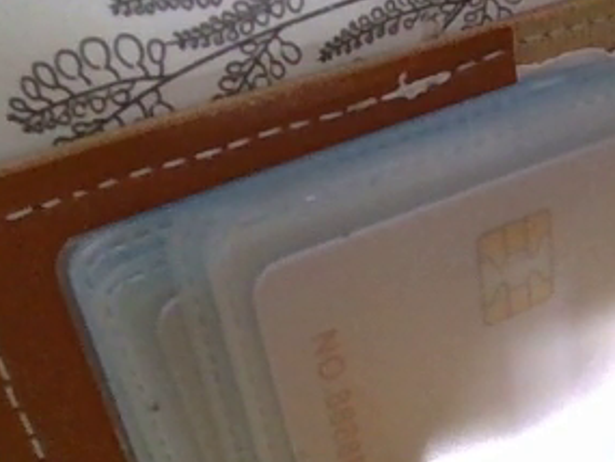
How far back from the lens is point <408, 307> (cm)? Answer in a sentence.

Point <408, 307> sits about 8.1 centimetres away.

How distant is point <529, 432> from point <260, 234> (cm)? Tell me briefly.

Roughly 4.3 centimetres in a straight line.

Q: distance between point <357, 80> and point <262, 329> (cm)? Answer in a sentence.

It's about 2.4 centimetres.

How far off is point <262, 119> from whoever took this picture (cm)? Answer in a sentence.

Point <262, 119> sits about 7.6 centimetres away.

